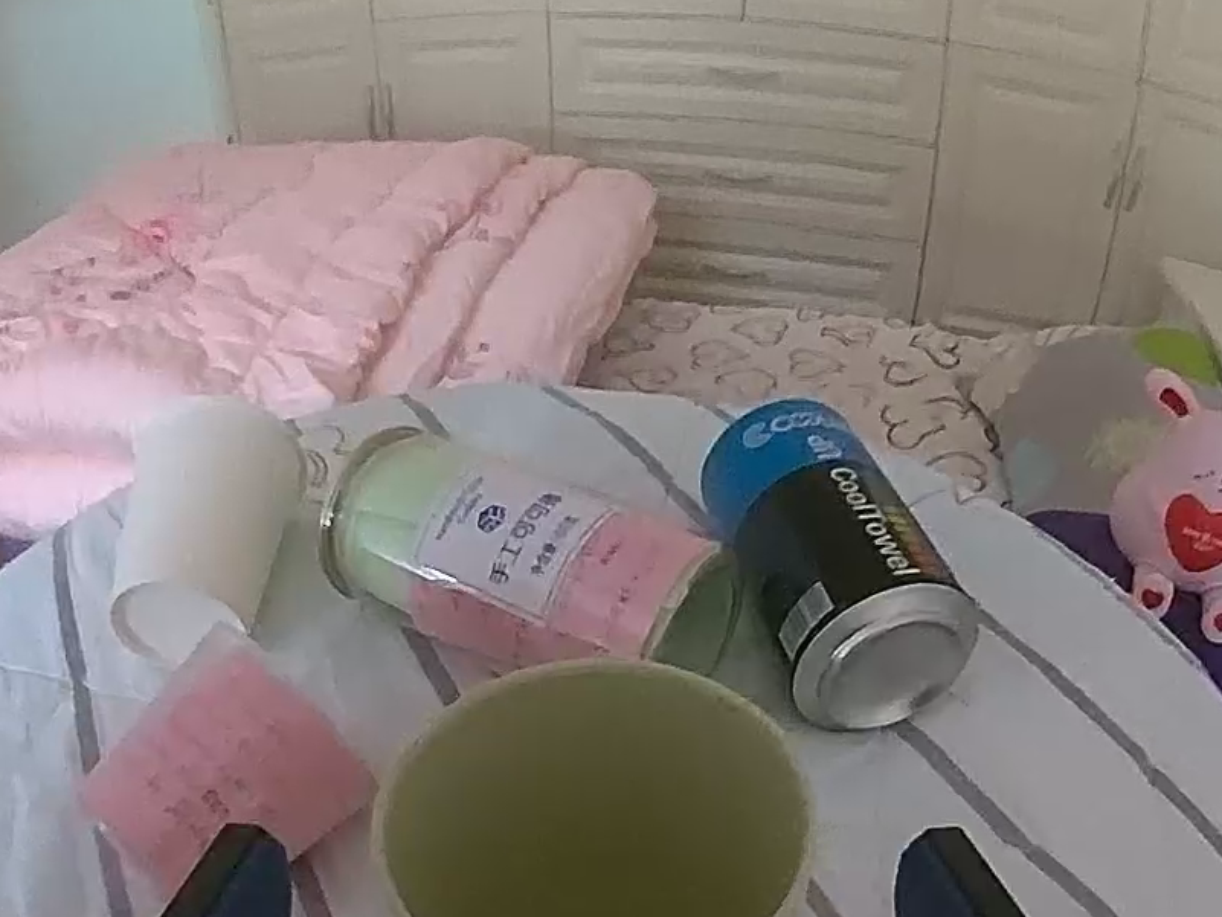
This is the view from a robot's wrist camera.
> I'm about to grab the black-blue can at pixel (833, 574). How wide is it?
5.8 centimeters
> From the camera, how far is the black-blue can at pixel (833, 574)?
Maybe 27.4 centimeters.
